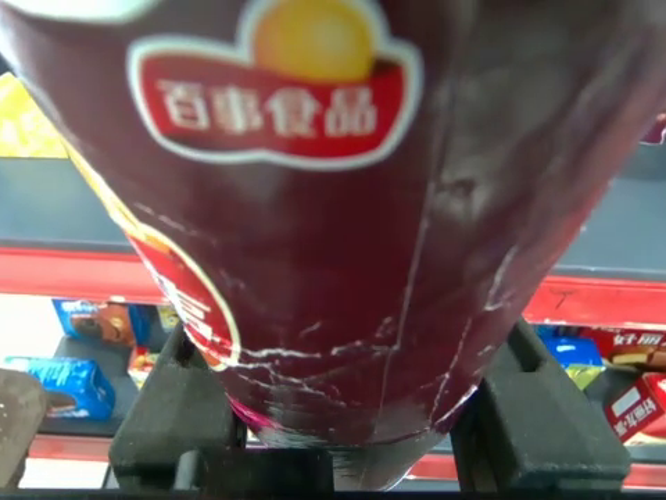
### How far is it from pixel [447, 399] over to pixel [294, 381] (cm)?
It comes to 2.6 cm.

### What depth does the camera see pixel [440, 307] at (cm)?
Estimated at 5.2 cm.

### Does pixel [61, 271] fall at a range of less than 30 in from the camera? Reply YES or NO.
YES

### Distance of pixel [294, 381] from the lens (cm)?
6.3 cm or so.

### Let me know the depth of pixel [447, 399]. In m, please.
Roughly 0.073 m from the viewpoint.

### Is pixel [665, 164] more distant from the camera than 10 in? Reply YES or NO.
YES

